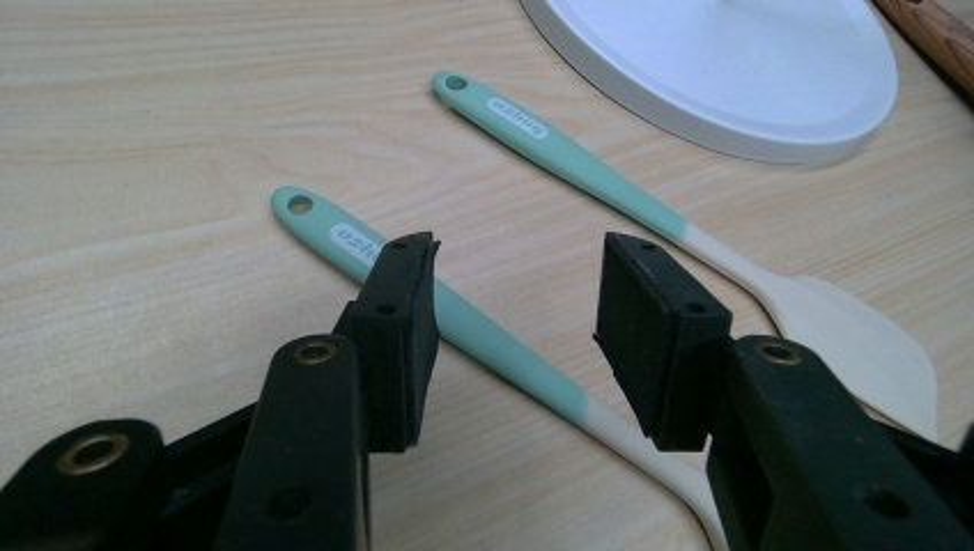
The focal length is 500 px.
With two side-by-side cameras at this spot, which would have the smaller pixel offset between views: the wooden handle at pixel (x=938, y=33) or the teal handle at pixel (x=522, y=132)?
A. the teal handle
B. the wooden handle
B.
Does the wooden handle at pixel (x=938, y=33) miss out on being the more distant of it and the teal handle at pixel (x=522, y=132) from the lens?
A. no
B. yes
A.
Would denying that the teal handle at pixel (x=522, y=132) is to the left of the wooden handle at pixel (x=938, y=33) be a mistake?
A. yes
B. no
A.
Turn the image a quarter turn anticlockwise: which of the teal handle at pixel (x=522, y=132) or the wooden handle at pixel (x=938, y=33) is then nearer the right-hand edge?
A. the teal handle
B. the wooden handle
A.
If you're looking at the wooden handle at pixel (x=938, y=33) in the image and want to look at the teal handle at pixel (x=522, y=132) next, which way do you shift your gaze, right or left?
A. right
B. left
B.
